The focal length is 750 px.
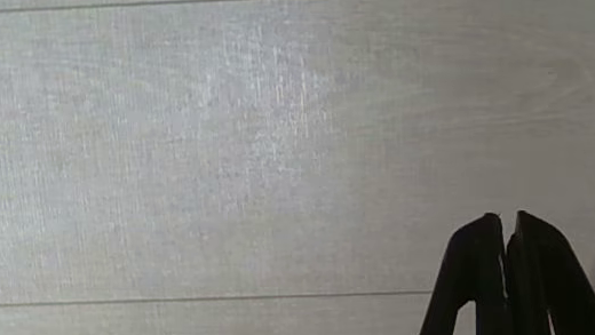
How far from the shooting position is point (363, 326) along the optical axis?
511mm

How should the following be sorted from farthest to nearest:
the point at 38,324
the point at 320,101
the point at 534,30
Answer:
1. the point at 38,324
2. the point at 320,101
3. the point at 534,30

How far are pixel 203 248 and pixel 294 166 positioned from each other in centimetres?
8.7

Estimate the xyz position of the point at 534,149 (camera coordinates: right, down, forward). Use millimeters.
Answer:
(154, -13, 474)

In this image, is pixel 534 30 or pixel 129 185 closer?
pixel 534 30

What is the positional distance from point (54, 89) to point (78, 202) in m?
0.076

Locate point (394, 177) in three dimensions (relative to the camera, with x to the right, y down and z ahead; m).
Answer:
(0.065, 0.007, 0.496)

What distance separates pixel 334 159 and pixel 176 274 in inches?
5.42

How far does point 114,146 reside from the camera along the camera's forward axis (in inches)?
21.10

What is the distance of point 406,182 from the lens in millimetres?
495

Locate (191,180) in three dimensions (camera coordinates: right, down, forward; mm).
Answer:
(-68, 10, 527)

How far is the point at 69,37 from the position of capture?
53.4cm

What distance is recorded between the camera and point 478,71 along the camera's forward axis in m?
0.477

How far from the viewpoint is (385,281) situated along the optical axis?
50.4 centimetres

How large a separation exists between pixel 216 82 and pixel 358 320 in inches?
7.22

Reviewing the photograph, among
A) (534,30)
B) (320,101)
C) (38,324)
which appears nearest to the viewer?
(534,30)

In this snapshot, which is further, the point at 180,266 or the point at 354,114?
the point at 180,266

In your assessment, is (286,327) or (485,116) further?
(286,327)

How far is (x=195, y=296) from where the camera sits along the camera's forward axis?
535 mm

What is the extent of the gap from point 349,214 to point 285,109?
0.263ft

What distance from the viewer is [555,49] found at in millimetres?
465

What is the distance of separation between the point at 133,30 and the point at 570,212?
307 mm

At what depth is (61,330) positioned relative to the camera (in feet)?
1.840
